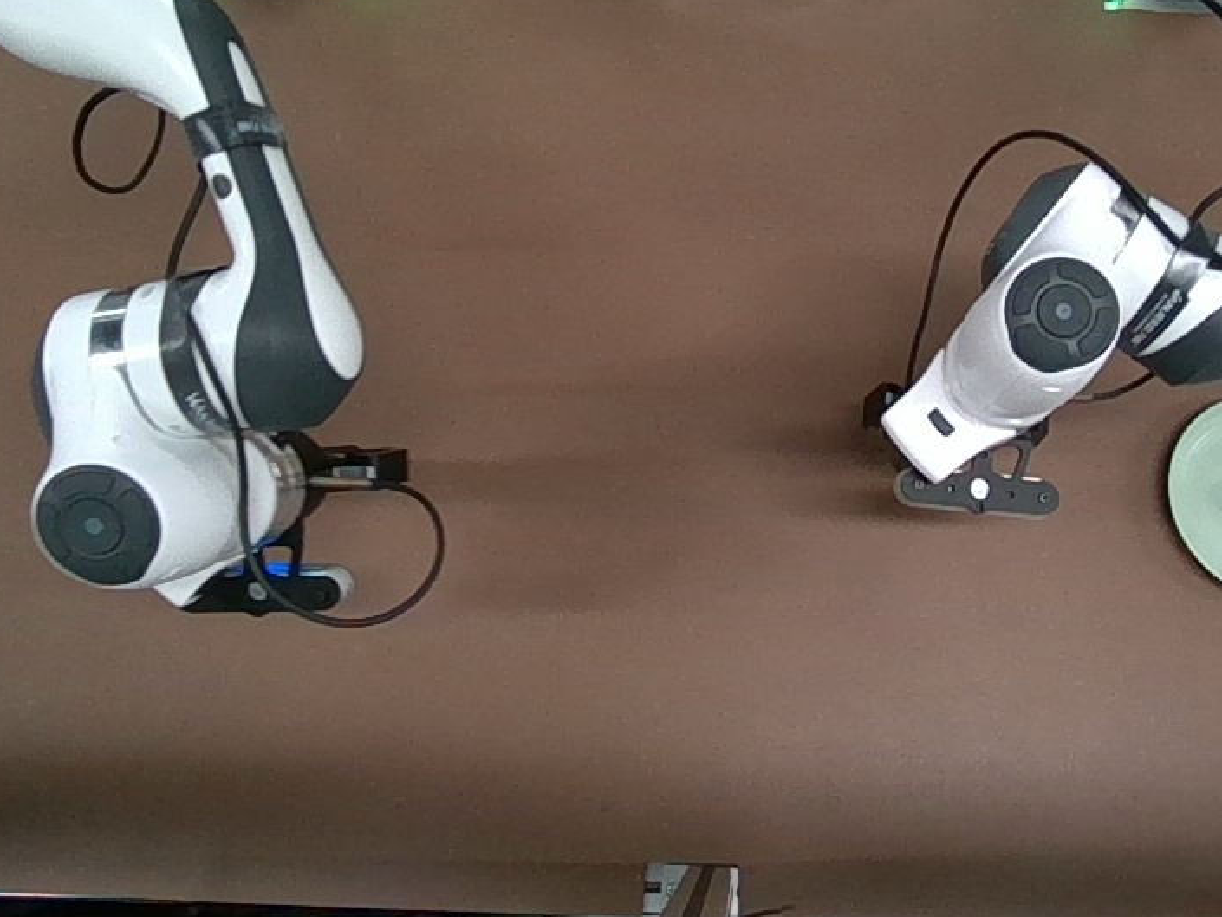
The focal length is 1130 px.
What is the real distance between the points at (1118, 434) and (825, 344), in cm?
29.5
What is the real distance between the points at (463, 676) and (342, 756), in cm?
12.2
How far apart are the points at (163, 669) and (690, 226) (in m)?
0.65
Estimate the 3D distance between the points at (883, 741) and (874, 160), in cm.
58.1
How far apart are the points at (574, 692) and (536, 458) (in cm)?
22.2
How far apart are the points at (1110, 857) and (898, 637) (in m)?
0.25
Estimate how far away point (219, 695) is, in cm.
101.2
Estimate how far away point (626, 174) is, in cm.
118.3
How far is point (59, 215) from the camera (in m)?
1.17
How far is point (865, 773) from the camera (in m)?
0.99
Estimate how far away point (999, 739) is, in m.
1.00
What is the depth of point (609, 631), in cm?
103.0
